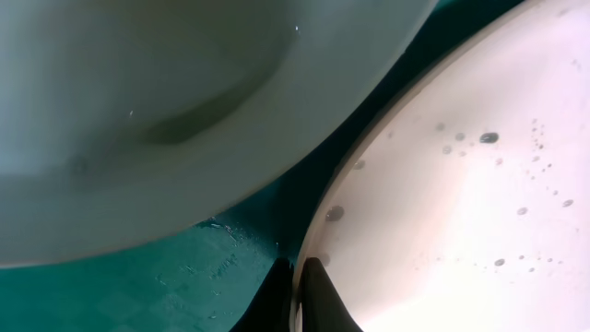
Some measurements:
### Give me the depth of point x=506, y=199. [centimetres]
10.2 cm

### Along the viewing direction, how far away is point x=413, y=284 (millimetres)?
114 mm

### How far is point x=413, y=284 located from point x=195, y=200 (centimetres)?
9.0 cm

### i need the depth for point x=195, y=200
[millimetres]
70 mm

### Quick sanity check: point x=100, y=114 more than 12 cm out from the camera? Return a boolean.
False

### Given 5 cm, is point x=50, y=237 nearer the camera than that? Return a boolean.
False

